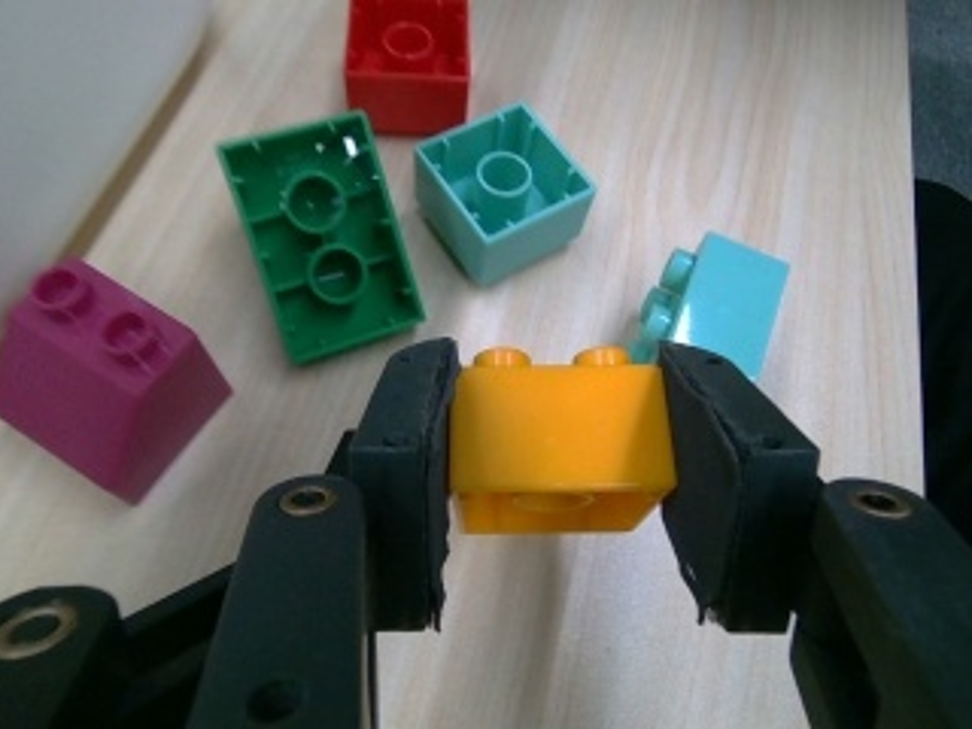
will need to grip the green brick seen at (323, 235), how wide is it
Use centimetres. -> 3.1 cm.
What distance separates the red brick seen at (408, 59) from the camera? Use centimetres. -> 16.9 cm.
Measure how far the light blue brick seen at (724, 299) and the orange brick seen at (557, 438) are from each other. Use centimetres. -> 6.2 cm.
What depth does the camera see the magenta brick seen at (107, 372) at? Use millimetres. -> 118 mm.
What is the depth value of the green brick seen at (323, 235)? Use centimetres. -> 14.7 cm.
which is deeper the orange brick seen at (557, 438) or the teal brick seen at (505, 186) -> The teal brick.
